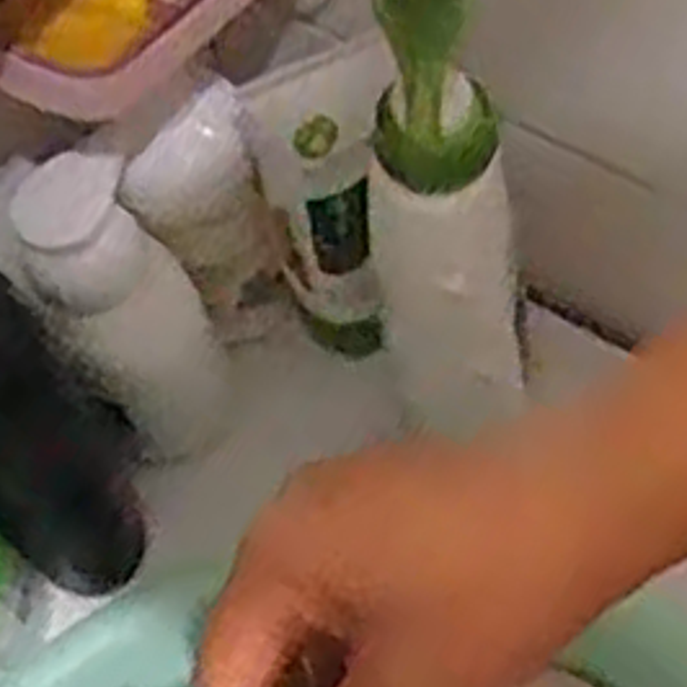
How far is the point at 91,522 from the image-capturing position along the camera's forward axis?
572 millimetres

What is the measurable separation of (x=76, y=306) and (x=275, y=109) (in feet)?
0.320

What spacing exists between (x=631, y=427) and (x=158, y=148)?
264 millimetres

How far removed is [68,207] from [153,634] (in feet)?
0.523

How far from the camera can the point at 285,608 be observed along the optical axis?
343 mm

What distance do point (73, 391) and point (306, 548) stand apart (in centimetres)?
23.1

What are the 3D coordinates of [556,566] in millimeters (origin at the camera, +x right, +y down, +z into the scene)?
(47, 50, 327)

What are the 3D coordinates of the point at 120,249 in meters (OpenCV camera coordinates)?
(-0.077, -0.032, 0.537)

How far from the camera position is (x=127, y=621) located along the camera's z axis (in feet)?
1.831

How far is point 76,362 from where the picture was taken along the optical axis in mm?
548

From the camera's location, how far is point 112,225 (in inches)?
21.02

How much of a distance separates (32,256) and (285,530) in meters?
0.210

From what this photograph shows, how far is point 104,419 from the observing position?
56.1cm

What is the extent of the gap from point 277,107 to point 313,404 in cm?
21.9

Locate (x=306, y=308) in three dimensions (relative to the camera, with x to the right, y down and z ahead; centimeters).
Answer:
(-1.5, -1.4, 61.3)

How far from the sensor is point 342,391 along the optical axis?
2.332 ft

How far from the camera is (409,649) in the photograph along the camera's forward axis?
33.5 cm

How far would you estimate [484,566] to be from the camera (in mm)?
329
